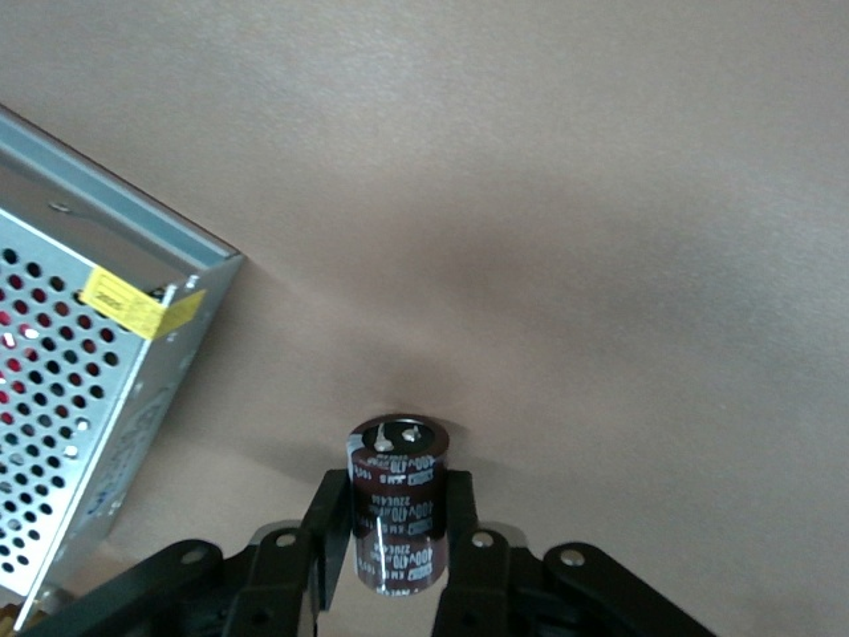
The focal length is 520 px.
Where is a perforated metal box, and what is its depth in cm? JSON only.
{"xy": [80, 400], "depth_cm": 13.1}
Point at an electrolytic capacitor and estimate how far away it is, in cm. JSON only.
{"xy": [399, 498], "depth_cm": 14.1}
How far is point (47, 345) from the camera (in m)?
0.13
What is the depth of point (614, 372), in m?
0.15
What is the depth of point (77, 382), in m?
0.13
